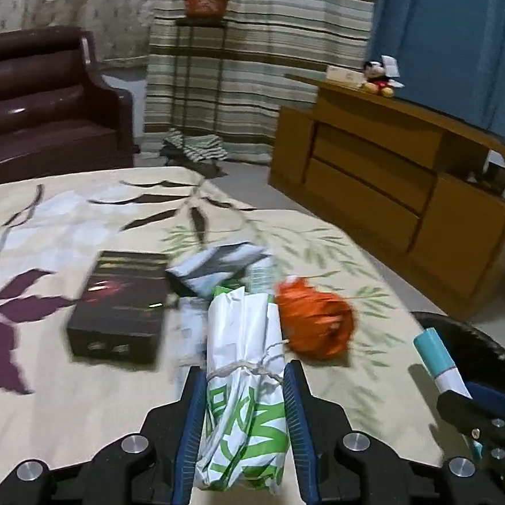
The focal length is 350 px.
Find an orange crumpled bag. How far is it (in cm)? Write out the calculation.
Position in the image: (314, 323)
Edges: (294, 351), (325, 293)
Apparent size = sqrt((325 - 294)^2 + (351 - 293)^2) = 66 px
True size ≈ 4.2 cm
Depth = focal length * true size / apparent size = 350 * 4.2 / 66 = 22.3 cm
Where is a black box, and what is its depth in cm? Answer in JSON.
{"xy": [118, 317], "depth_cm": 19.6}
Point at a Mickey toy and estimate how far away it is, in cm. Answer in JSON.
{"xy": [380, 75], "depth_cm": 133.2}
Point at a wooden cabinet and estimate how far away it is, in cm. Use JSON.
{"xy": [401, 190], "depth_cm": 127.9}
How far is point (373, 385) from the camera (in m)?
0.205
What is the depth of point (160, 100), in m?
2.034
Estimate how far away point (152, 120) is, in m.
2.119
